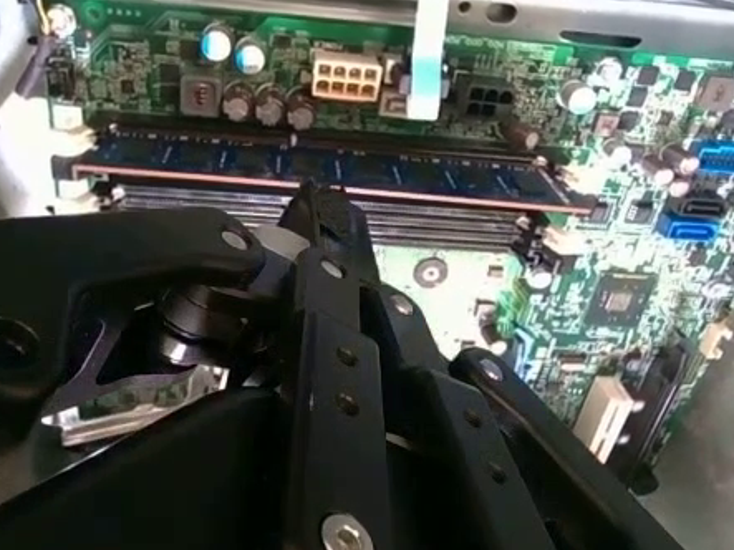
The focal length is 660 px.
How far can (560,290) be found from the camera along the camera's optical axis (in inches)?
9.51

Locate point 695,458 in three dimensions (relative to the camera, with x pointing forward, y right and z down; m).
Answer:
(0.282, 0.133, 0.074)

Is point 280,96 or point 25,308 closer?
point 25,308

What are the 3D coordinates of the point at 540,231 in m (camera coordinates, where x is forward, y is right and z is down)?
(0.210, 0.054, -0.014)

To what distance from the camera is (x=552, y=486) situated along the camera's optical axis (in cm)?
10.2

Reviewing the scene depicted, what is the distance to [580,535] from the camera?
3.81 inches

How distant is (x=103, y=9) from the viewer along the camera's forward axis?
17.0cm

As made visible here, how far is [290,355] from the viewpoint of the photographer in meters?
0.092

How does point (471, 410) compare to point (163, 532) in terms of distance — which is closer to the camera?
point (163, 532)

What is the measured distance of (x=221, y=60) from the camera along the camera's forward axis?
0.568 feet

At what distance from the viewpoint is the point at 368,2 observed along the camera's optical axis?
0.188m

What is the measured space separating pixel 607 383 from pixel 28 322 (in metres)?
0.235

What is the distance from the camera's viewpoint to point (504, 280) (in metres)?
0.236

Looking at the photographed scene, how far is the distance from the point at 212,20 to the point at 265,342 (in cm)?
10.7

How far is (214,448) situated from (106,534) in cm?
1.8

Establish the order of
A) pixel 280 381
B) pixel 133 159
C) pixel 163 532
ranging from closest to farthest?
pixel 163 532 → pixel 280 381 → pixel 133 159

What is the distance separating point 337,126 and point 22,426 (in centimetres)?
14.3

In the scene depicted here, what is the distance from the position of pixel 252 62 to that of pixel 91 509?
0.139 meters

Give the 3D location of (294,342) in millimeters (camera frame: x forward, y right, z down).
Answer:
(94, -11, 10)

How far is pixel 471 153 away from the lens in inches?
7.88

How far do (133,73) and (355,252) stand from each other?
9.4 centimetres

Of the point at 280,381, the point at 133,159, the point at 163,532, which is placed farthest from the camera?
the point at 133,159
